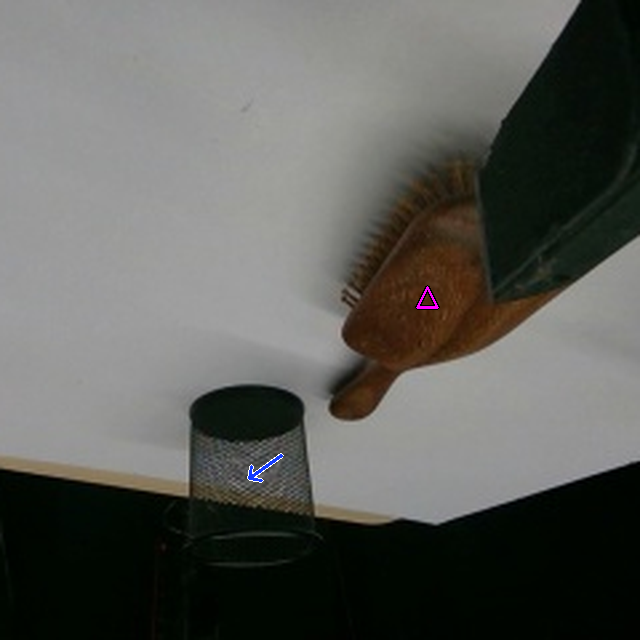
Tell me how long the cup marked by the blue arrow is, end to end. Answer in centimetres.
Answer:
12.6
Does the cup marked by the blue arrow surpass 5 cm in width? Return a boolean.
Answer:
true
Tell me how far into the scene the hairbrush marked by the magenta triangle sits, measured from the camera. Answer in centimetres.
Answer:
23.1
